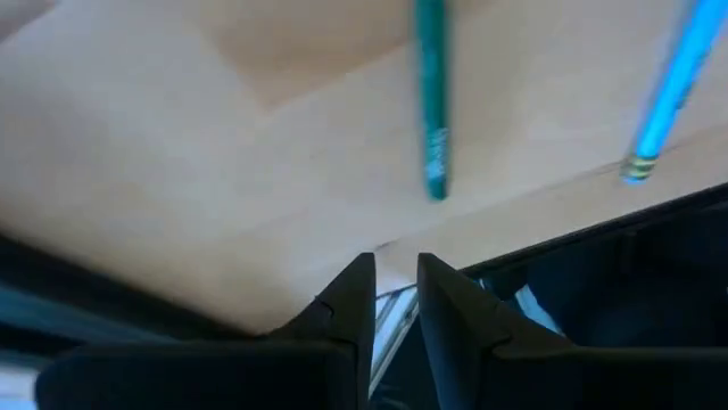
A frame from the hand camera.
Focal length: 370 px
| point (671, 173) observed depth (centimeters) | 17.3 |
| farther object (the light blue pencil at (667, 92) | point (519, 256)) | point (519, 256) |
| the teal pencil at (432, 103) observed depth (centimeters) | 10.9 |
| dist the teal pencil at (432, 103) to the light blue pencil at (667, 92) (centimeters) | 8.7 |
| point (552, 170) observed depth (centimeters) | 15.3 |
